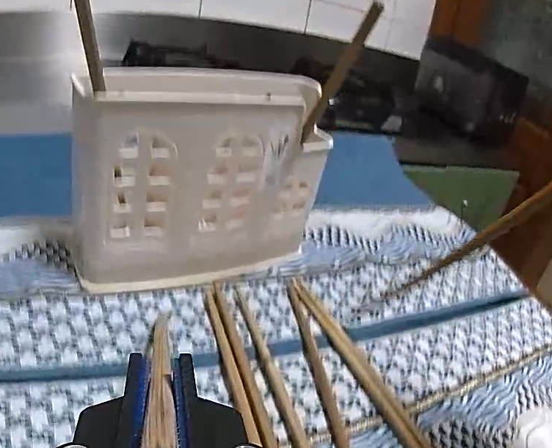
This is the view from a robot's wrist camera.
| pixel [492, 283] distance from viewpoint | 457 millimetres |
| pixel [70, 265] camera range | 312 millimetres |
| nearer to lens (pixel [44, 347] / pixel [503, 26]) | pixel [44, 347] |
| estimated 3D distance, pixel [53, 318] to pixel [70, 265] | 59 millimetres |
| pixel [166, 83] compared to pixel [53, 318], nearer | pixel [53, 318] |
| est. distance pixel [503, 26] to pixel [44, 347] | 1560 millimetres |
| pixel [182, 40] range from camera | 1066 millimetres |
